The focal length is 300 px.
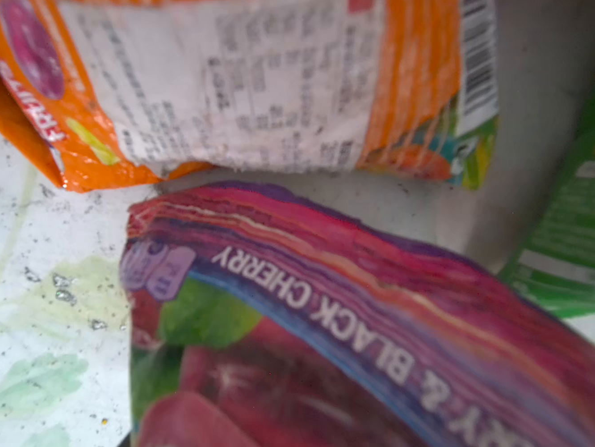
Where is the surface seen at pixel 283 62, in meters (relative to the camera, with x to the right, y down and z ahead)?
(-0.003, -0.025, 0.052)

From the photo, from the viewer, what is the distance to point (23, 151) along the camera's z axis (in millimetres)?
81

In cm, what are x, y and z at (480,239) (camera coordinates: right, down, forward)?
(6.9, 0.6, 12.4)

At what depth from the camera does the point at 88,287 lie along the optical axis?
0.103 m

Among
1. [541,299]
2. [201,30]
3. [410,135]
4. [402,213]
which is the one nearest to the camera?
[201,30]

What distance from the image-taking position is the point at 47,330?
0.103 meters

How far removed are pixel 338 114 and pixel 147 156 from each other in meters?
0.046

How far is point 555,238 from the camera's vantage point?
93 millimetres

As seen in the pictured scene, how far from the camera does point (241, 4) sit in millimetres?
45

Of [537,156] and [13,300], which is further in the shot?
[537,156]

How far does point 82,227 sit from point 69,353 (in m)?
0.048

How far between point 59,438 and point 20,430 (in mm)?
16

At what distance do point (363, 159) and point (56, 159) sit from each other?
90 millimetres

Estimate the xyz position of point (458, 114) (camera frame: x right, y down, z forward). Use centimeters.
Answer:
(3.4, -2.2, 7.1)

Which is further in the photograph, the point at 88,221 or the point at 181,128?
the point at 88,221

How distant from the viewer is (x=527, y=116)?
118mm

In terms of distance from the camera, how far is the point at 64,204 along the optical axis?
0.318 feet

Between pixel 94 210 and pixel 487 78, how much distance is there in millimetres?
120

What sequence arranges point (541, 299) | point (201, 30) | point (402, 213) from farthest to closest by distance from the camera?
point (402, 213), point (541, 299), point (201, 30)

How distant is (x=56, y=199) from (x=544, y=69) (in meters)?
0.173

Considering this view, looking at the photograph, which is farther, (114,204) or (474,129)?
(114,204)

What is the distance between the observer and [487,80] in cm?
7.5

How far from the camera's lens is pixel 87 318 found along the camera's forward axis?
0.104m
